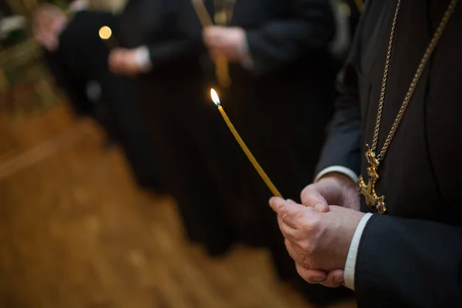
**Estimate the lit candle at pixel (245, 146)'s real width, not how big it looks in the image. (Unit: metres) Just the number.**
0.006

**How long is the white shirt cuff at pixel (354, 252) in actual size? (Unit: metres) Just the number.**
0.087

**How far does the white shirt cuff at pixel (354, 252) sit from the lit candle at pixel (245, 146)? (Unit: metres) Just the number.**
0.175

